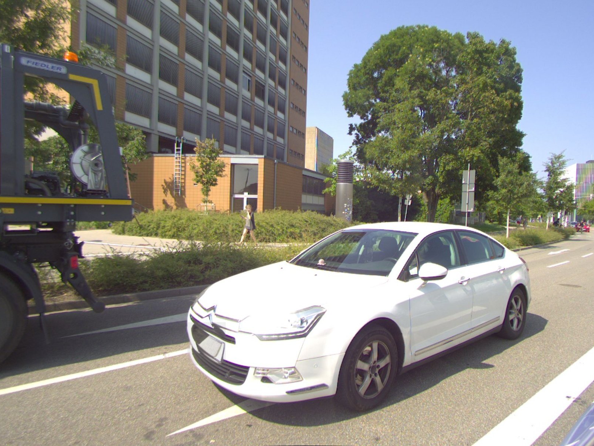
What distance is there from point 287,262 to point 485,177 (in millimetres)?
33844

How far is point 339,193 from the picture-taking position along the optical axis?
2024 centimetres

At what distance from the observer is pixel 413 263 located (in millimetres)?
4123

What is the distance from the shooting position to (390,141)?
13.5 m

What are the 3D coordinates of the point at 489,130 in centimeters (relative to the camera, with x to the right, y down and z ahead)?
(1856, -859, 3492)

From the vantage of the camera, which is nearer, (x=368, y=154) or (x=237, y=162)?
(x=368, y=154)

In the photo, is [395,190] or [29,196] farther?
[395,190]

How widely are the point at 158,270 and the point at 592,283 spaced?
9.91m

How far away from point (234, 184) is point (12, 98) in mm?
21595

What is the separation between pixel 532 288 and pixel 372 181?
6.30m

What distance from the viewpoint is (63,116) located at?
534 cm

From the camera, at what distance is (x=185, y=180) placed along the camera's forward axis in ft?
88.3

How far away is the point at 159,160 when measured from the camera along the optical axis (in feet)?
90.1

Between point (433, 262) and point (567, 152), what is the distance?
32116 millimetres

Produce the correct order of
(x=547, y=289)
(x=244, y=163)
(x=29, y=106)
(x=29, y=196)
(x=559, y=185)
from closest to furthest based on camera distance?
(x=29, y=196) < (x=29, y=106) < (x=547, y=289) < (x=244, y=163) < (x=559, y=185)

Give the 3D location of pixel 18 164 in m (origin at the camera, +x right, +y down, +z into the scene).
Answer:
(-4.00, -0.81, 5.43)

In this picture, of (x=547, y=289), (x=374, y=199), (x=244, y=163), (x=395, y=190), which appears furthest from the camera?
(x=374, y=199)

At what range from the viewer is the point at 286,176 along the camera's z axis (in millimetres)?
28213

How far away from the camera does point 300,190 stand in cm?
3070

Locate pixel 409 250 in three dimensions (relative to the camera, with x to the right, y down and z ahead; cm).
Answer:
(109, 26, 354)

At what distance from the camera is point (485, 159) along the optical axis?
28.1m

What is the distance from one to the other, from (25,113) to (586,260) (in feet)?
57.4

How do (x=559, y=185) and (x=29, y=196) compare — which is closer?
(x=29, y=196)
